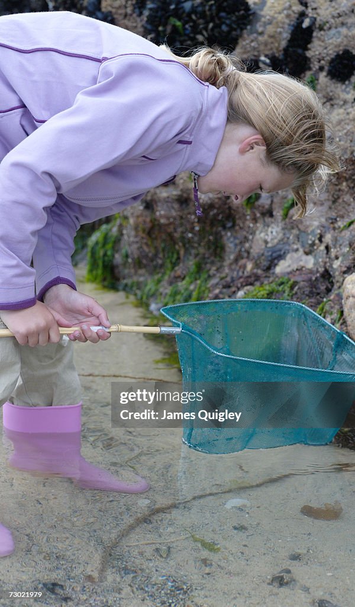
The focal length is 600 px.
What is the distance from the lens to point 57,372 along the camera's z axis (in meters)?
2.51

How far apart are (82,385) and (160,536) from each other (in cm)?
142

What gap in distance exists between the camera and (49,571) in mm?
1858

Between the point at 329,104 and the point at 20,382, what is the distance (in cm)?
271

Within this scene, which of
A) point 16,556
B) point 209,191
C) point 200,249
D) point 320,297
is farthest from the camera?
point 200,249

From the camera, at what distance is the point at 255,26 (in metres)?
4.19

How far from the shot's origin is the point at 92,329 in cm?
223

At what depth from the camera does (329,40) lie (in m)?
3.96

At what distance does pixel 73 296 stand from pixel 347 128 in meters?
2.22

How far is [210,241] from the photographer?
4.66 metres

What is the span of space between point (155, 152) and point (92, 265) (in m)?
3.98

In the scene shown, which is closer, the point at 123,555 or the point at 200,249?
the point at 123,555

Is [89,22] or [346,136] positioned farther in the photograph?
[346,136]

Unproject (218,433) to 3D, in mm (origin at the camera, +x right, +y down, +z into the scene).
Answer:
(166, 525, 2441)

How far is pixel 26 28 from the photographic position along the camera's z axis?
2.07m

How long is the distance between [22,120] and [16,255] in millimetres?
501

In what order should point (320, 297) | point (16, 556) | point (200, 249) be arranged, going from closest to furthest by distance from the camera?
point (16, 556), point (320, 297), point (200, 249)

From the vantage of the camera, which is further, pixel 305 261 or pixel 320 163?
pixel 305 261

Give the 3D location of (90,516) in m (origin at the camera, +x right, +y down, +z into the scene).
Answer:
(-0.31, 0.76, 2.16)

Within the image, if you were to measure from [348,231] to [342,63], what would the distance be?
45.8 inches

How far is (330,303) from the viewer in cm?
338

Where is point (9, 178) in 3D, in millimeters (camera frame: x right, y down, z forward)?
(-503, -375, 1810)

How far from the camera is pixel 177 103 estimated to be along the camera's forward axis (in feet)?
6.30
